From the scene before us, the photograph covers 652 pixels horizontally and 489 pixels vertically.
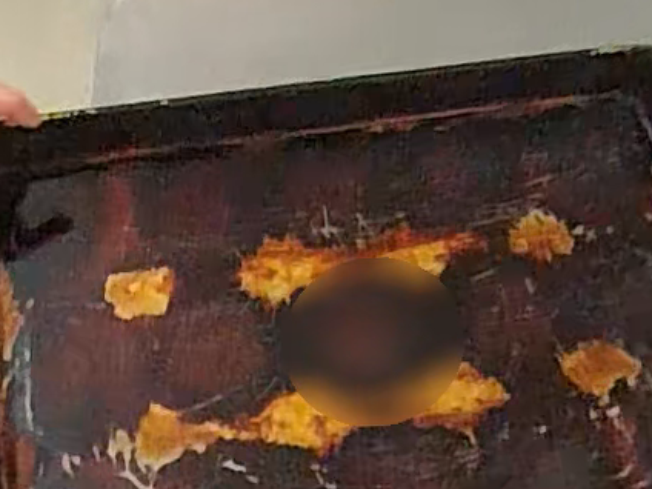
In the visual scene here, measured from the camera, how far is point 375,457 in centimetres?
63.3

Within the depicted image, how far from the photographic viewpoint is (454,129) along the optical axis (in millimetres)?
749

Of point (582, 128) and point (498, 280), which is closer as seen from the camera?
point (498, 280)

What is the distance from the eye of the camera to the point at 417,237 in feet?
2.325

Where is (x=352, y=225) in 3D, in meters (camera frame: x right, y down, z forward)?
(0.019, -0.014, 0.707)

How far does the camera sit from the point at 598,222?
2.415 ft

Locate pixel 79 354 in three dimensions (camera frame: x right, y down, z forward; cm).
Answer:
(-19.1, 8.5, 63.7)

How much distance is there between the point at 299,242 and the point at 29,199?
221 mm

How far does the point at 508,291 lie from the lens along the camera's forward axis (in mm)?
694

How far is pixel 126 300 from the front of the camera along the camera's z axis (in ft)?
2.138

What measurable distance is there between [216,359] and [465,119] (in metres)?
0.294

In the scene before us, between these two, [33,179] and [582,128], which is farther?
[582,128]

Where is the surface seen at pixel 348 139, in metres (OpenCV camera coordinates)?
(0.015, -0.087, 0.733)

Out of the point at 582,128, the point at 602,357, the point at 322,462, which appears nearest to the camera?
the point at 322,462

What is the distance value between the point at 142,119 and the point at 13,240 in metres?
0.143

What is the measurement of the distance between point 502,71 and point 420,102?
71 millimetres

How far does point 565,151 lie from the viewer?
2.477 feet

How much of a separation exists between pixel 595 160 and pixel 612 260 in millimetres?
89

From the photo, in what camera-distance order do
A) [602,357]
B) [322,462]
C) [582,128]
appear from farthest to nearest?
[582,128]
[602,357]
[322,462]

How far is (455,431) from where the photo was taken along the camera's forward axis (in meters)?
0.648

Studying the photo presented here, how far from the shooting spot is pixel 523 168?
29.35 inches

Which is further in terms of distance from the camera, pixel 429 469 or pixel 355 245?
pixel 355 245

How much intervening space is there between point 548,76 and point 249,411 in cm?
37.8
